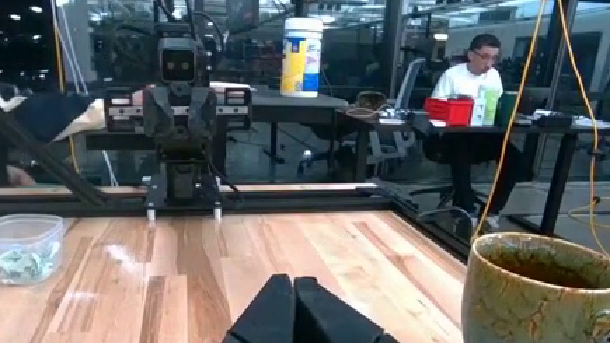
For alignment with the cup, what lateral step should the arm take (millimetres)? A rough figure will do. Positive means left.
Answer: -180
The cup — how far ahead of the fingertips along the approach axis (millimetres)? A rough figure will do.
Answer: 167
